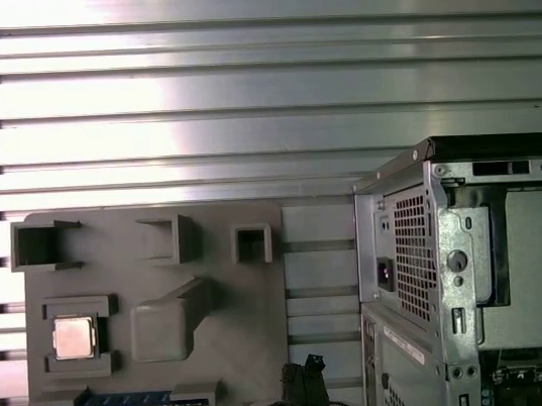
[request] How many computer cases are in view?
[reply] One.
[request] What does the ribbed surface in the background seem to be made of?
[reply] It seems to be made of shiny metal, perhaps aluminium.
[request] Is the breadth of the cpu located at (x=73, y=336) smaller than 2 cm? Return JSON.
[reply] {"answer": false}
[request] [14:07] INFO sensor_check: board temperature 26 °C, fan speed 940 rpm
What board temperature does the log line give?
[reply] 26 °C
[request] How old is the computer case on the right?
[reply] The photo can't tell that.
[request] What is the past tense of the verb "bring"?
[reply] Brought.
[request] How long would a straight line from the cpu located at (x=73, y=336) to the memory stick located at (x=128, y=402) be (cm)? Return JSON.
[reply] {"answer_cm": 7.0}
